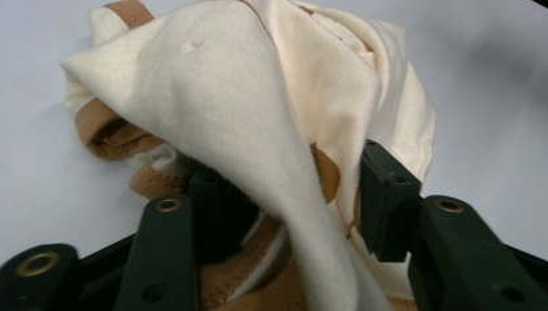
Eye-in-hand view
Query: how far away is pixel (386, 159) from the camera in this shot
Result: around 3.3 inches
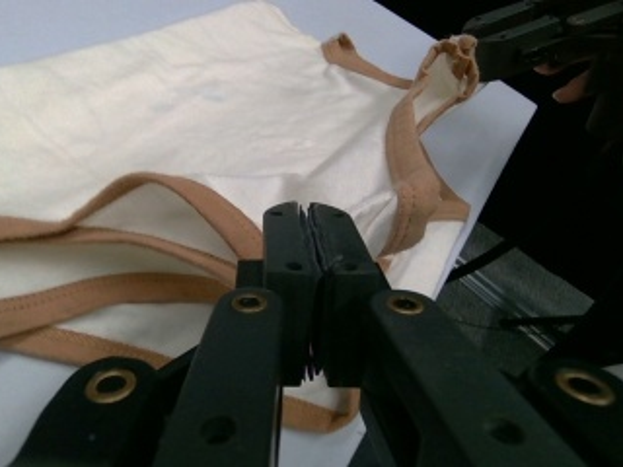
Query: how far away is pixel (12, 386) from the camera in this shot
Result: around 4.8 inches
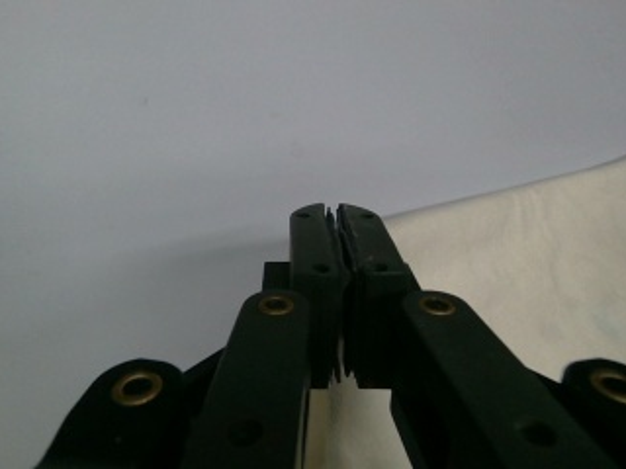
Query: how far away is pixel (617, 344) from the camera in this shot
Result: around 7.2 inches
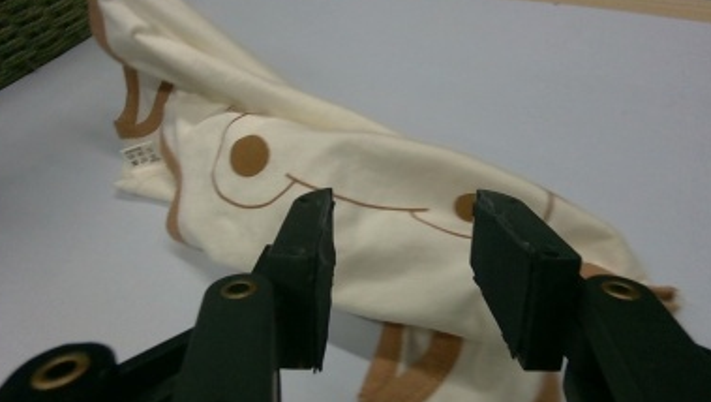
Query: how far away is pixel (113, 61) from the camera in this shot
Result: around 13.9 inches
